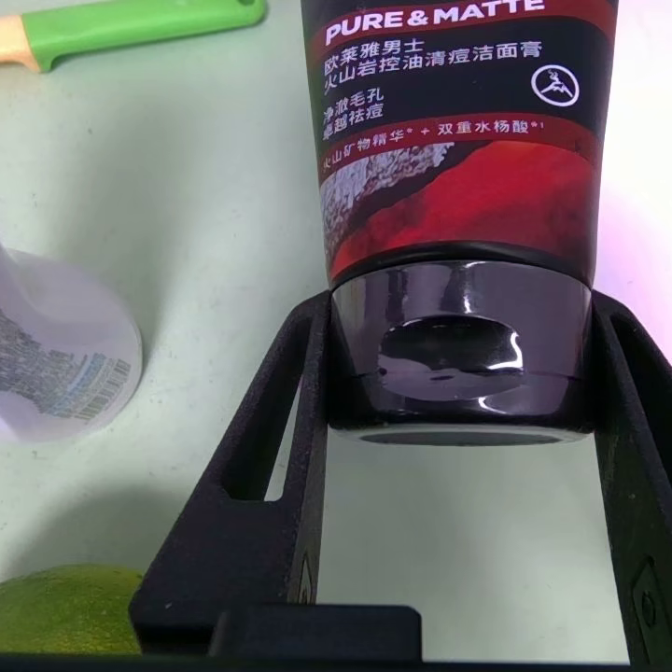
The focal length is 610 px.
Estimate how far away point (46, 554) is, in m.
0.174
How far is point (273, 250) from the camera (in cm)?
20.2
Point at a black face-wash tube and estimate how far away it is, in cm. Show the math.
Location: (459, 87)
Edges: (324, 222), (595, 222)
Size in the image = 595 - 324 = 271 px
True size ≈ 5.1 cm
Distance from the camera = focal length × true size / size in the image = 610 × 5.1 / 271 = 11.5 cm
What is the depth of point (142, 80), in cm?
20.6
